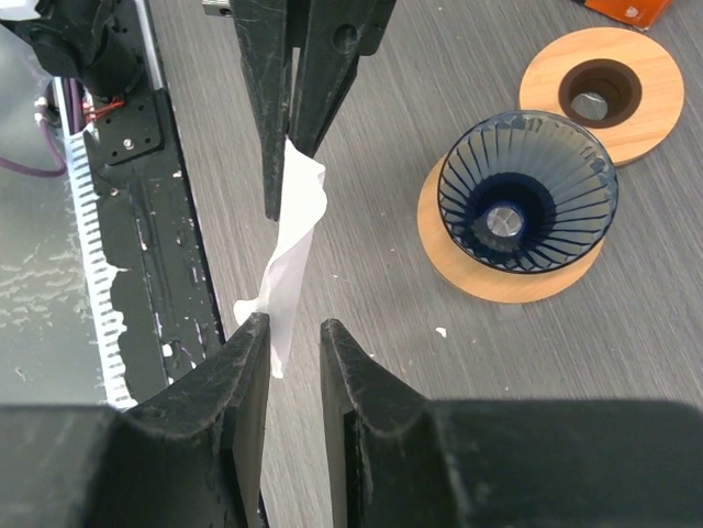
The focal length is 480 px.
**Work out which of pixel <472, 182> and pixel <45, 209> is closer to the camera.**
Pixel <472, 182>.

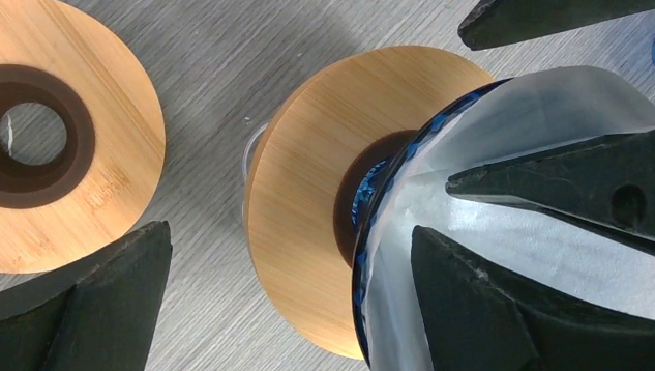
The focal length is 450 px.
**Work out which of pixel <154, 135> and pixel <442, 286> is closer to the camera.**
Pixel <442, 286>.

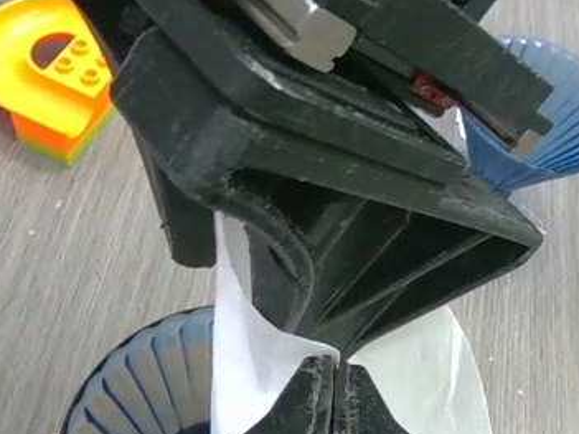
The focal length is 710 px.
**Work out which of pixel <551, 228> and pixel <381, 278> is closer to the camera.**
Pixel <381, 278>.

